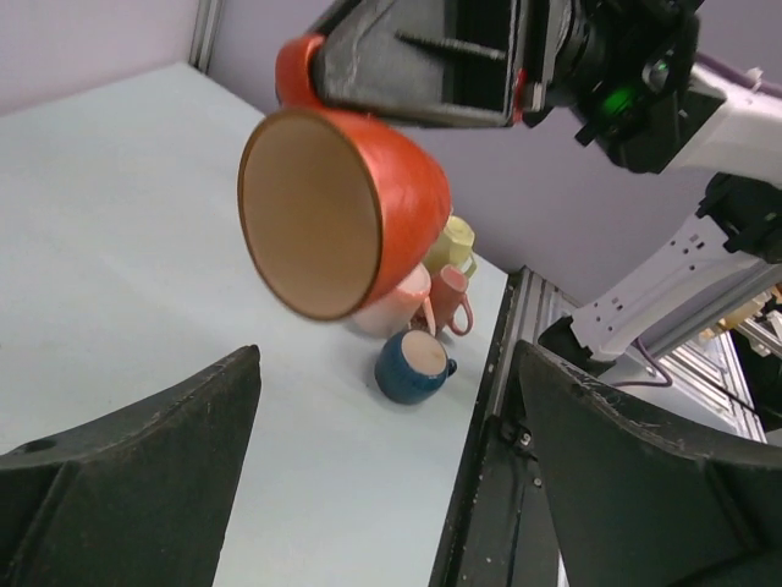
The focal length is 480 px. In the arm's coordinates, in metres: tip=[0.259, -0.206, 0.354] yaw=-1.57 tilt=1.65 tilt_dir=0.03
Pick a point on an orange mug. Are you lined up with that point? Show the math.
Orange mug: pixel (346, 202)
Going straight down, the gripper lands: below the image
Error right in the image ≈ -0.028 m
Error up in the image ≈ 0.023 m
Image right, in the arm's axes = (cos(yaw), sin(yaw)) = (cos(-1.57), sin(-1.57)) = (0.001, -1.000)
Image up, in the arm's axes = (-sin(yaw), cos(yaw)) = (1.000, 0.001)
Move = error right * image right + error up * image up = -0.028 * (0.001, -1.000) + 0.023 * (1.000, 0.001) = (0.023, 0.028) m
New position = tip + move = (0.259, -0.206) + (0.023, 0.028) = (0.282, -0.178) m
Length of the move = sqrt(0.023^2 + 0.028^2) = 0.036 m
Lined up (within 0.02 m)? 0.036 >= 0.02, so no
